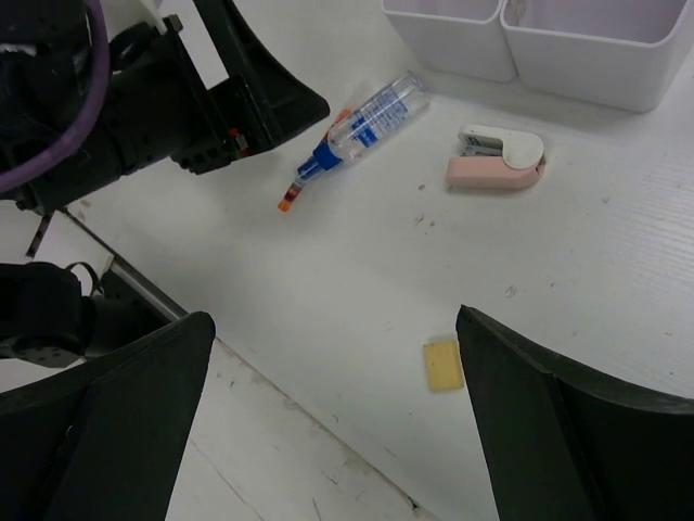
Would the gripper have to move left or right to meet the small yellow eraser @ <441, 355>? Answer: Right
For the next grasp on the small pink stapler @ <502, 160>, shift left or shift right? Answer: Right
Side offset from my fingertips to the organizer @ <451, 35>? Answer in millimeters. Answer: Right by 77mm
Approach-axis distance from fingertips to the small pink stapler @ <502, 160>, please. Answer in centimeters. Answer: Around 15.7cm
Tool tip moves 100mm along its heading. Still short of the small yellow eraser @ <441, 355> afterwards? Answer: No
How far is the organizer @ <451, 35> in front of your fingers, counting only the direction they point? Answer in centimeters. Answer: Around 22.9cm
